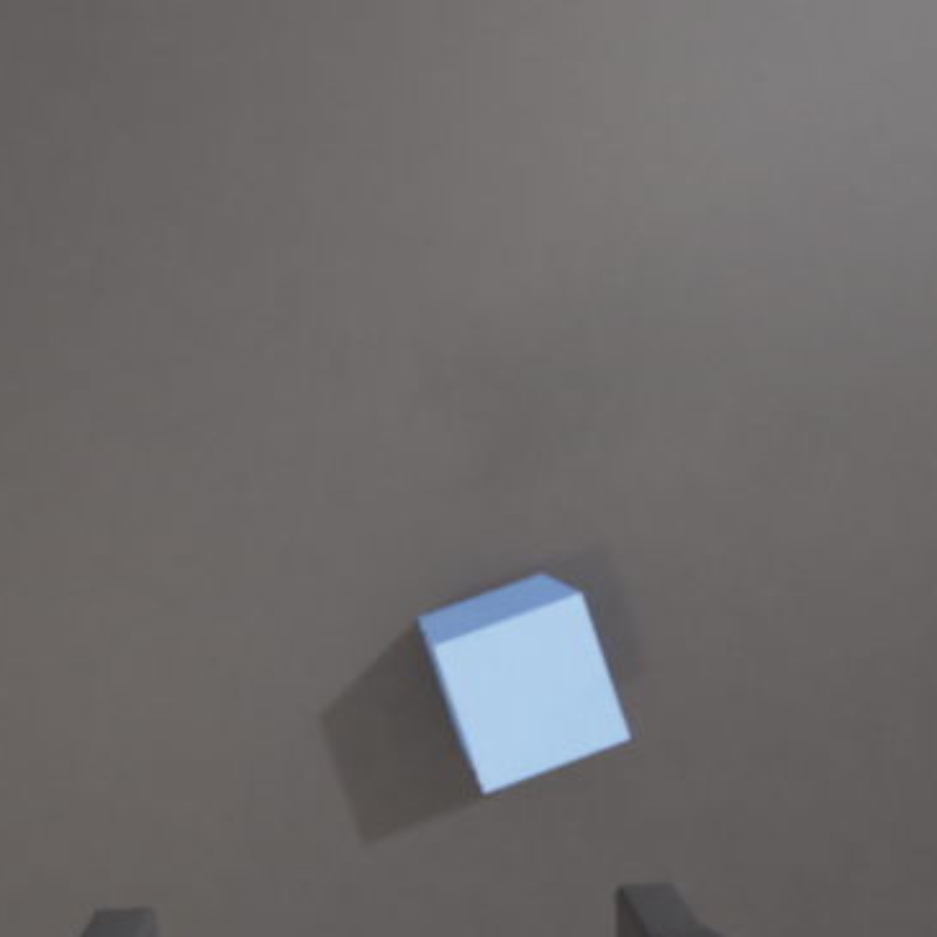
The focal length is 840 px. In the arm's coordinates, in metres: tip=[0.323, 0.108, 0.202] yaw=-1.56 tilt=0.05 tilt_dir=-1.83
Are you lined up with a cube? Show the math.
Cube: pixel (524, 679)
Spot straight below the gripper: (353, 631)
Error right in the image ≈ 0.047 m
Error up in the image ≈ -0.008 m
Image right, in the arm's axes = (cos(yaw), sin(yaw)) = (cos(-1.56), sin(-1.56)) = (0.011, -1.000)
Image up, in the arm's axes = (-sin(yaw), cos(yaw)) = (1.000, 0.011)
Move = error right · image right + error up · image up = 0.047 · (0.011, -1.000) + (-0.008) · (1.000, 0.011) = (-0.007, -0.047) m
New position = tip + move = (0.323, 0.108) + (-0.007, -0.047) = (0.316, 0.061) m
Distance to move = √((-0.007)² + (-0.047)²) = 0.048 m
Lined up (within 0.02 m)? 0.048 ≥ 0.02, so no
